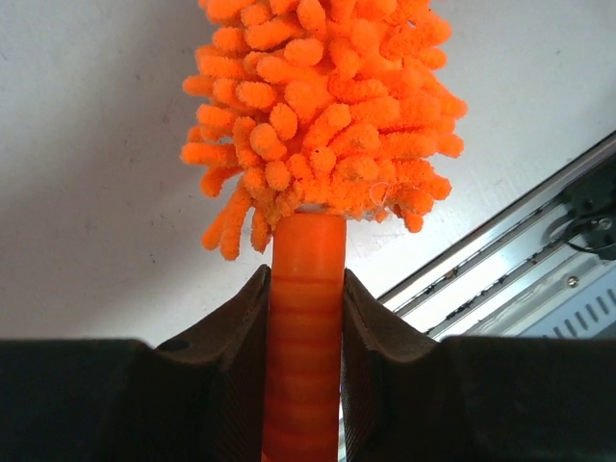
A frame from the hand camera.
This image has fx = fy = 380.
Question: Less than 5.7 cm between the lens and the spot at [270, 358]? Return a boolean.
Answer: False

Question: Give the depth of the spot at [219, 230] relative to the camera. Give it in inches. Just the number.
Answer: 5.1

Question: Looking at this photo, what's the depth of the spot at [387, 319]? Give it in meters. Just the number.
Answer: 0.093

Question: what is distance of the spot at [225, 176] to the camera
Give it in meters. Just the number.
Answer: 0.134

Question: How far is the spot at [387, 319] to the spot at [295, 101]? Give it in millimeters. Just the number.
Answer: 66

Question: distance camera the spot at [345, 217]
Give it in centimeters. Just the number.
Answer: 12.5

